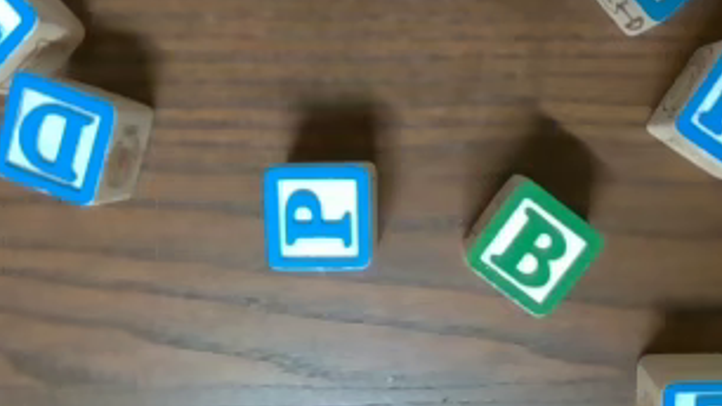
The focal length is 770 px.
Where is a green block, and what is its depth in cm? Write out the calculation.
Pixel: (536, 244)
Edges: (487, 213), (574, 281)
Size in pixels = √((574 - 487)² + (281 - 213)²) = 110 px
True size ≈ 3.2 cm
Depth = focal length · true size / size in pixels = 770 · 3.2 / 110 = 22.4 cm
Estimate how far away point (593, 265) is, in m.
0.25
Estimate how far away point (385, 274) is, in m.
0.25
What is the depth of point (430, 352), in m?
0.26
